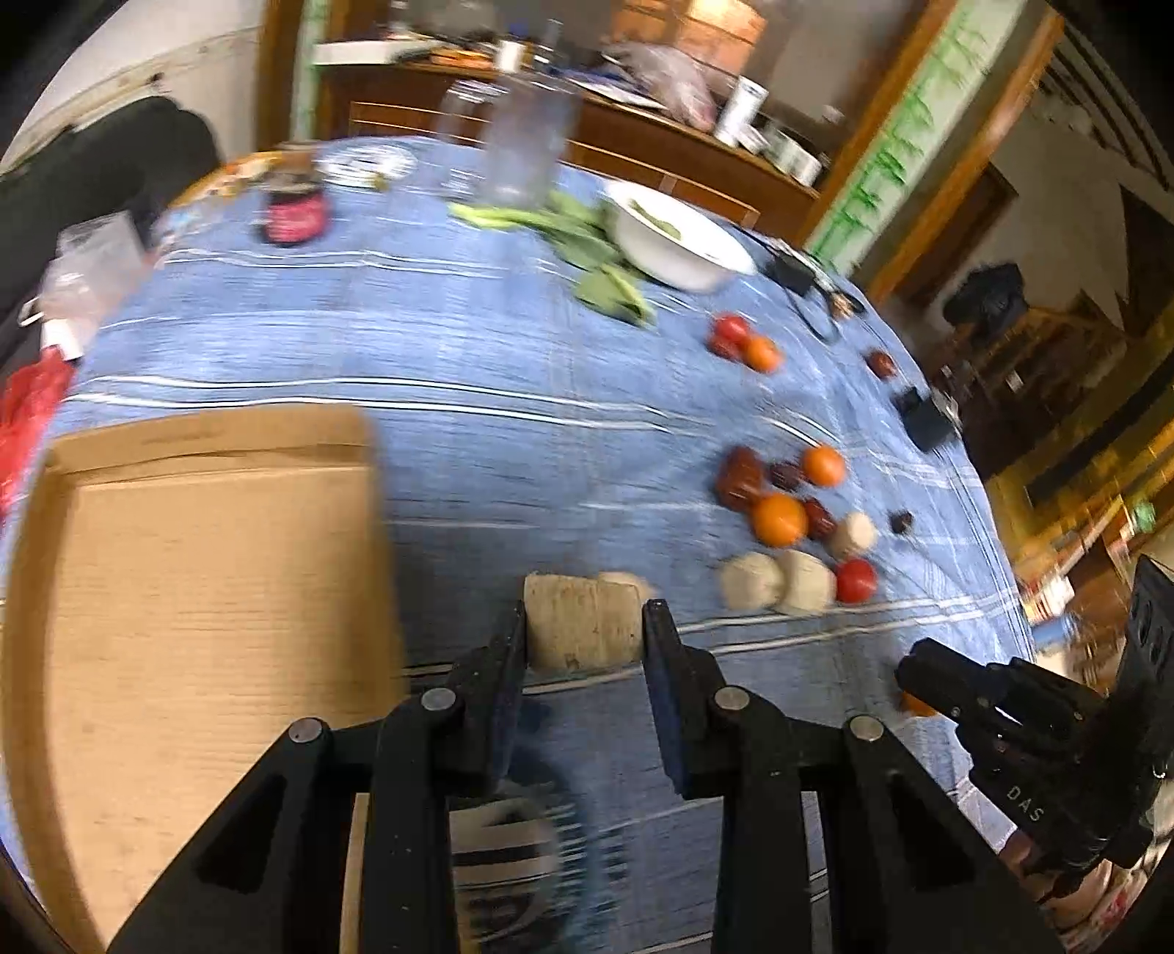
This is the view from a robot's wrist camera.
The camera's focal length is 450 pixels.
**Question:** 1.4 centimeters: is the tan cut block at pixel [584, 621] wider than that? Format: JSON
**Answer:** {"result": true}

**Question:** Which is at less depth: the blue plaid tablecloth at pixel [514, 382] or the tan cut block at pixel [584, 621]? Format: JSON
**Answer:** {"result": "tan cut block"}

